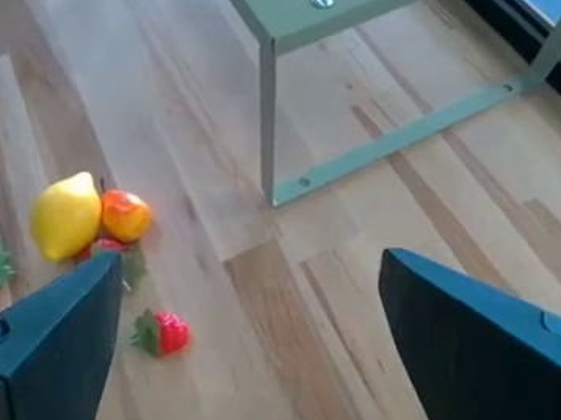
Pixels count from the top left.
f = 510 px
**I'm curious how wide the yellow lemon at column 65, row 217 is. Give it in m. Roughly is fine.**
0.04 meters

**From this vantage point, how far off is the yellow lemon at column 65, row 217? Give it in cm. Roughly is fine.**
31 centimeters

